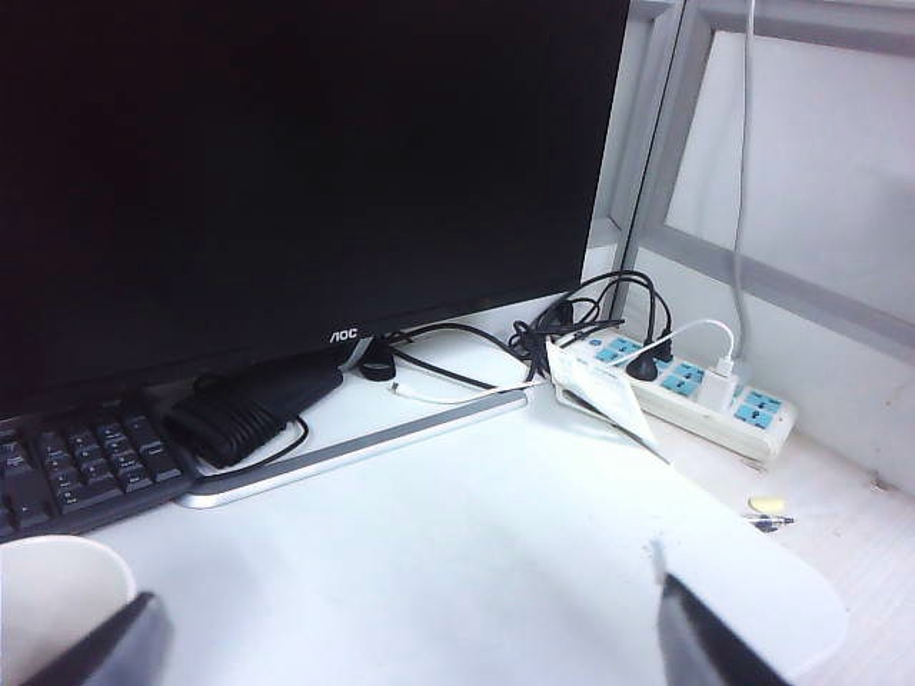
Measured from the fingertips, the black keyboard seen at (x=77, y=472) is 17.5 inches away.
